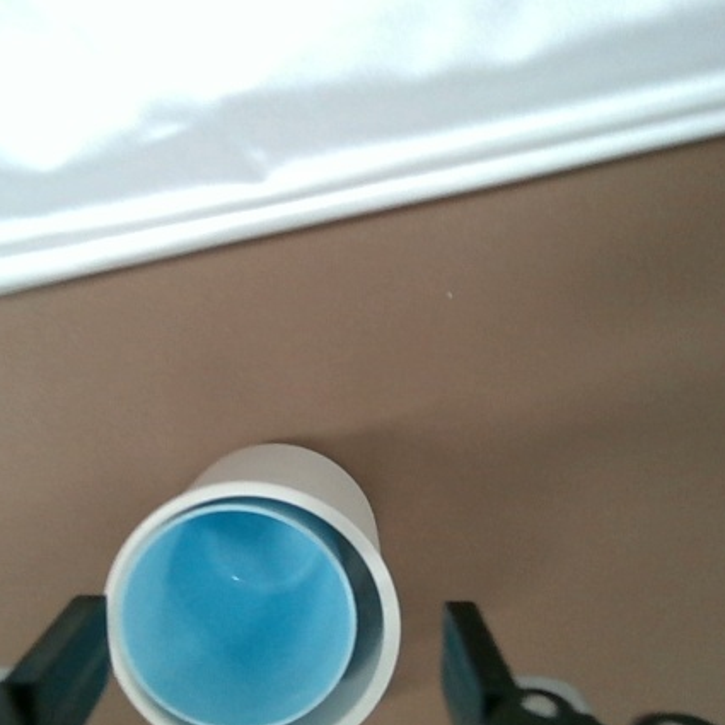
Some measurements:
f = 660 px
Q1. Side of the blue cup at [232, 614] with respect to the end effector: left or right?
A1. Left, I think.

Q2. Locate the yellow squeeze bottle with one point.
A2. I'd need a view that shows the yellow squeeze bottle, and this one doesn't.

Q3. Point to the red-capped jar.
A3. No red-capped jar in view, so I can't say.

